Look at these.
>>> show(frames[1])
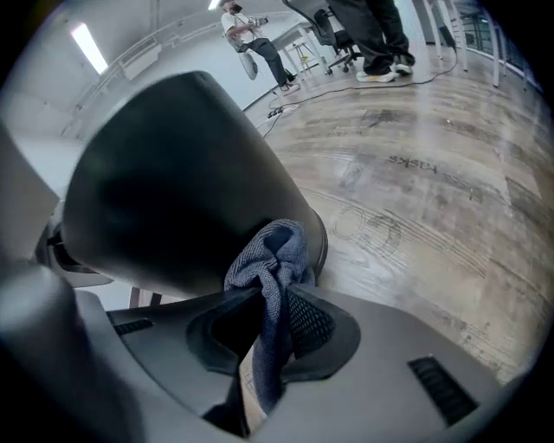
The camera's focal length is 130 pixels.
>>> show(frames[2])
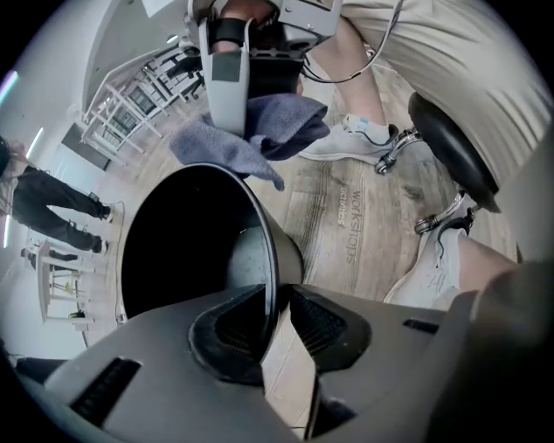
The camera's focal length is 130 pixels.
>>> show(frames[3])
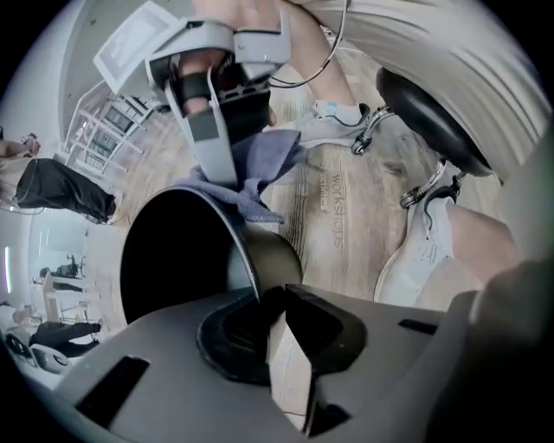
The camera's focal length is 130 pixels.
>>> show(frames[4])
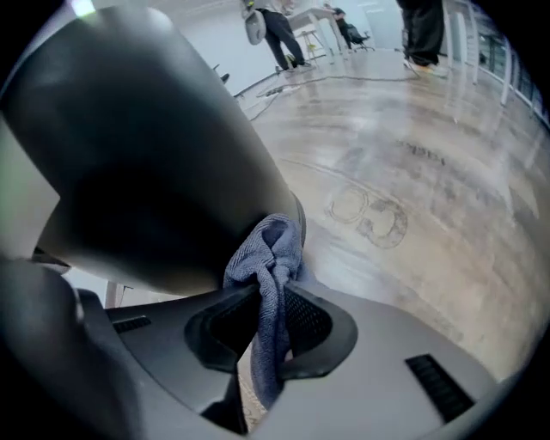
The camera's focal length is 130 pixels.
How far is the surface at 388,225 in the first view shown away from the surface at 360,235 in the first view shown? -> They're about 0.047 meters apart.
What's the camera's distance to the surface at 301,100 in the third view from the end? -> 0.101 meters from the camera.
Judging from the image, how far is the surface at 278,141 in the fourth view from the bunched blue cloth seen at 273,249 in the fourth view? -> About 0.341 meters apart.
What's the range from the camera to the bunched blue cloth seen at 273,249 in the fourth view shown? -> Close to 0.107 meters.
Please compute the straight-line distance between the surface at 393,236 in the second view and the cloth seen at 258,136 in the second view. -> I get 0.356 meters.
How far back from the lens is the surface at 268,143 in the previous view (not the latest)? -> Roughly 0.127 meters from the viewpoint.
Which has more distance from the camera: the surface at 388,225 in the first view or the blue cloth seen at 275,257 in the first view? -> Farther: the surface at 388,225 in the first view
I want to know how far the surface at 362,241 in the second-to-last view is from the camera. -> It's about 0.270 meters away.
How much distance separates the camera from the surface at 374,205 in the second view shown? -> About 0.294 meters.
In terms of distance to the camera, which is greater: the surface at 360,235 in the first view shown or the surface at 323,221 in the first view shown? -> The surface at 323,221 in the first view shown sits farther back.
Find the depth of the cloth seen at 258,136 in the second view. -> Looks like 0.101 meters.
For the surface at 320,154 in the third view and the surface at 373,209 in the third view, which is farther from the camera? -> That's the surface at 320,154 in the third view.
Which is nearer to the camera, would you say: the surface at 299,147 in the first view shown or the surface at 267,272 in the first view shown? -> It looks like the surface at 267,272 in the first view shown is nearer.
